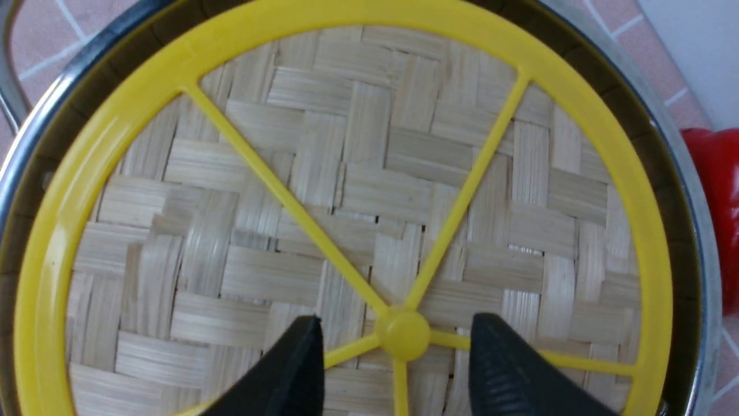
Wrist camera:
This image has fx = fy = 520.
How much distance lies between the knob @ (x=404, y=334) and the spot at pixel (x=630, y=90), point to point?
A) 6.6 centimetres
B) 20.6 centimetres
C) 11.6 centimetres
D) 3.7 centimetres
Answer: C
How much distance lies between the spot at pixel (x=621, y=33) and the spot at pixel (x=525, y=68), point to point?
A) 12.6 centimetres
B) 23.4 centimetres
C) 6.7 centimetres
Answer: A
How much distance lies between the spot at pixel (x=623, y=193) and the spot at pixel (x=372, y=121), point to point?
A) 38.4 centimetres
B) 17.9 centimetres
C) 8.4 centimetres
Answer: C
